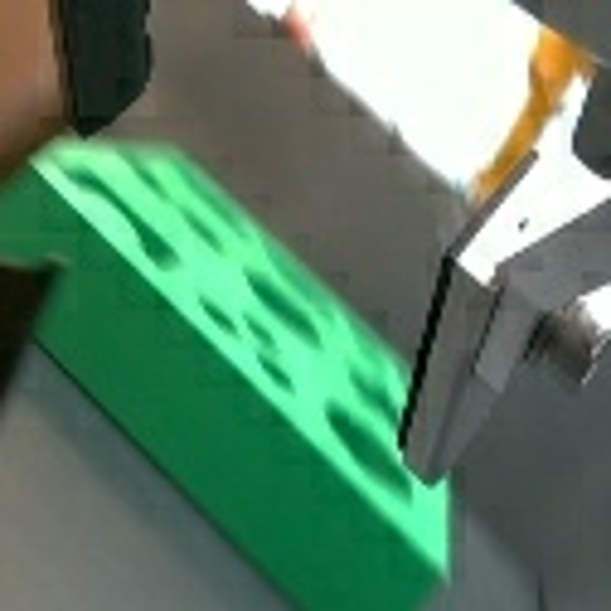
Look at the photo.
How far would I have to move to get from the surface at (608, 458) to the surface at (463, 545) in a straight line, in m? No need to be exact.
about 0.13 metres

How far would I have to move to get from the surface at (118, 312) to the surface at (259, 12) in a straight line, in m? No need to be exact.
about 0.37 metres

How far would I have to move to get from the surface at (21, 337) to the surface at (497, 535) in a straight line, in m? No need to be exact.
about 0.45 metres

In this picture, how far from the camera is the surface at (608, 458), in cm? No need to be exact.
about 57 centimetres

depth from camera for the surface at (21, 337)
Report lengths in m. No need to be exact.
about 0.20 metres

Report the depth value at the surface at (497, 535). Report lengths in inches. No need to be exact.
about 23 inches

